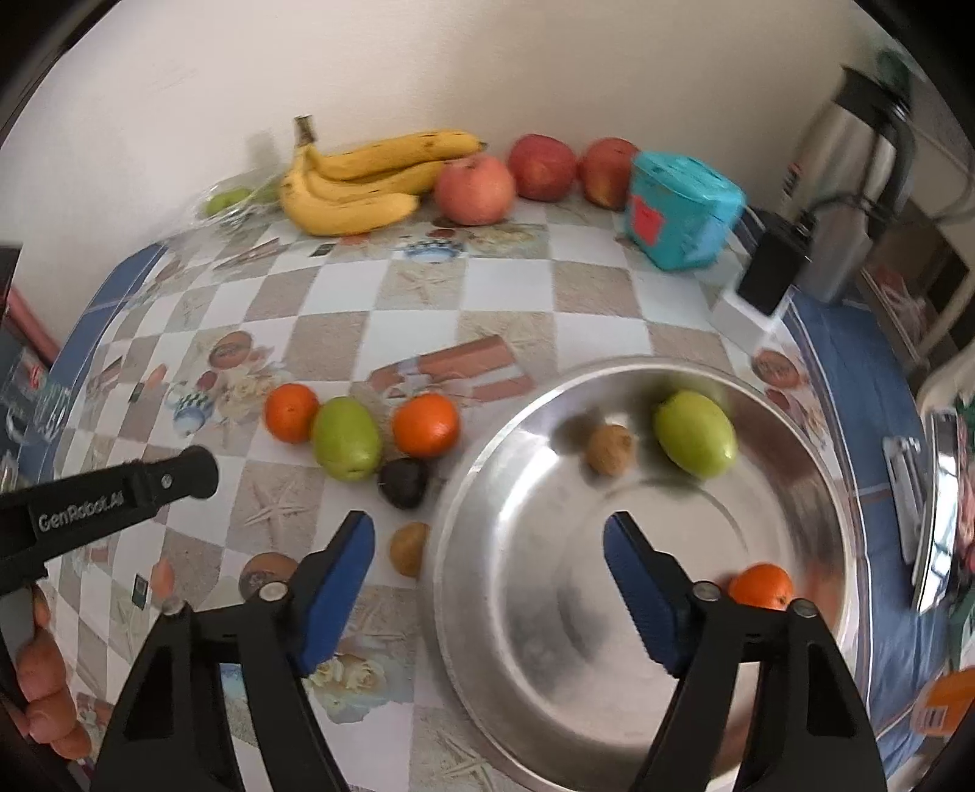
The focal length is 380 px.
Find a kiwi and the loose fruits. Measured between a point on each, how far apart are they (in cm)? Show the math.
Kiwi: pixel (611, 449), depth ≈ 17.8 cm
Loose fruits: pixel (346, 437), depth ≈ 17.7 cm
Offset in the image plane ≈ 13.2 cm
Depth offset = 17.8 − 17.7 = 0.1 cm
Total distance = √(offset in the image plane² + depth offset²) = √(13.2² + 0.1²) = 13.2 cm
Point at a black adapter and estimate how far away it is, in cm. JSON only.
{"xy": [774, 268], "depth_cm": 17.9}
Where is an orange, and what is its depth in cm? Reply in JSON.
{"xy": [762, 586], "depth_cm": 12.9}
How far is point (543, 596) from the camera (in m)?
0.165
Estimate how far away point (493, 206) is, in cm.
28.2
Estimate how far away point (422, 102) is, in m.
0.307
